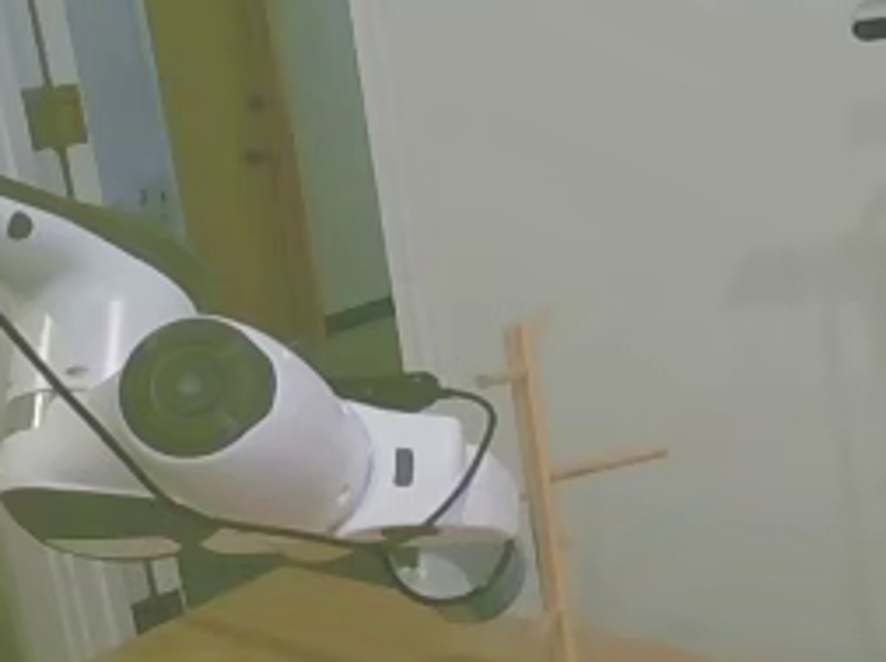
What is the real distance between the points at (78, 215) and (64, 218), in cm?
0.9
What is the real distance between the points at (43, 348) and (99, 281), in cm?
4.3
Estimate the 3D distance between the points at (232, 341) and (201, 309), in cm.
11.5
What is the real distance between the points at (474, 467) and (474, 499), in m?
0.018
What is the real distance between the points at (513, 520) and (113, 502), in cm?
24.4
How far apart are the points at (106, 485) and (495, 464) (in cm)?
22.8
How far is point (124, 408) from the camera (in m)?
0.628
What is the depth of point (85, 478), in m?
0.659
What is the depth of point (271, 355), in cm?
63.8
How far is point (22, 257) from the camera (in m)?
0.670
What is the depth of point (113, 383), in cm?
64.1
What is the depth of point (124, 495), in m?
0.661
